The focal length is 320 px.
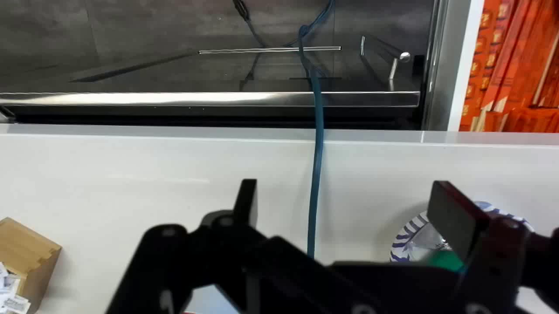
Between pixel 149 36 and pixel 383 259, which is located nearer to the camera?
pixel 383 259

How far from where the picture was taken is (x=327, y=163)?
1.172 ft

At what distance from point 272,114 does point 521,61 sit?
29.9cm

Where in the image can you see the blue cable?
(317, 175)

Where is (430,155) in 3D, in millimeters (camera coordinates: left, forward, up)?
(-156, 337, 3)

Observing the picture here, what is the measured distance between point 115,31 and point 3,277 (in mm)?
1096

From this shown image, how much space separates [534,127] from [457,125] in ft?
0.357

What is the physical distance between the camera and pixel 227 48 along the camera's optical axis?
1.245 metres

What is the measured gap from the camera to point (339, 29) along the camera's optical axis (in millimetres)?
1157

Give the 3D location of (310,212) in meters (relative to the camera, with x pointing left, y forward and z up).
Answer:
(-0.032, 0.358, -0.061)

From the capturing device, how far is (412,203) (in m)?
0.363

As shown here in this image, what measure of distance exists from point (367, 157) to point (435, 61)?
18.0cm

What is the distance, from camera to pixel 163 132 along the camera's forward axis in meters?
0.376

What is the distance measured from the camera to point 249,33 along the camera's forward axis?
1.209 m

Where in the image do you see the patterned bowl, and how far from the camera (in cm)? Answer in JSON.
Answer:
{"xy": [401, 241], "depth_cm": 36.8}

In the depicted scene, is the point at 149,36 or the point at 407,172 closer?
the point at 407,172

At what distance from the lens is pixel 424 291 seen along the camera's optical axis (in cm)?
8.5

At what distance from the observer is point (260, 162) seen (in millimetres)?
362
